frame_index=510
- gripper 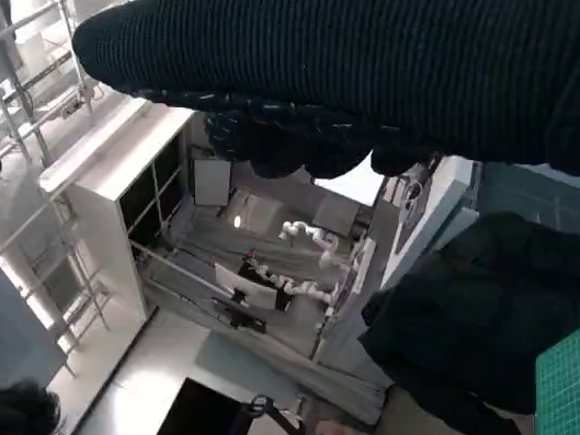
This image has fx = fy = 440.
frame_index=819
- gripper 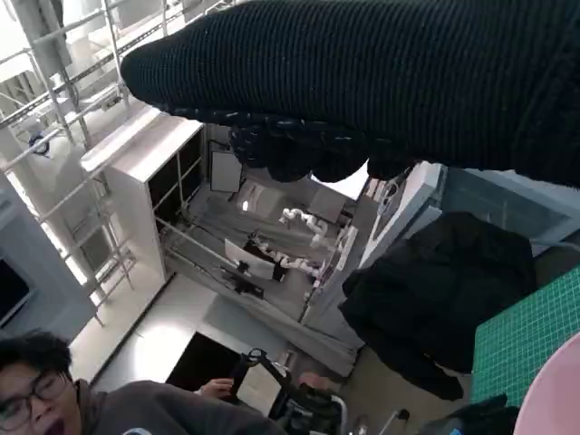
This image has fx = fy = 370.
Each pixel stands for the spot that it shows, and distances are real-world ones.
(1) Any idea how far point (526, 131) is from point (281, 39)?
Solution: Around 49 millimeters.
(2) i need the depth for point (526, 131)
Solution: Roughly 62 millimeters from the viewpoint.
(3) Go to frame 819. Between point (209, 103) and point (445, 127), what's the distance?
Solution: 51 millimeters or so.
